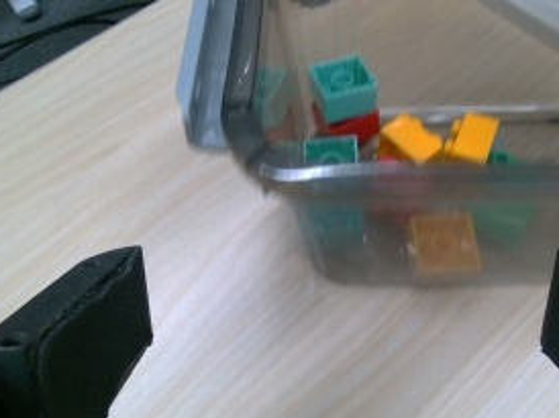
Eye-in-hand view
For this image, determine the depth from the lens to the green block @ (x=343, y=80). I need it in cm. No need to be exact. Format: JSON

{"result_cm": 26}

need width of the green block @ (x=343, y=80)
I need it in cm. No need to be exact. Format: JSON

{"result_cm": 3}

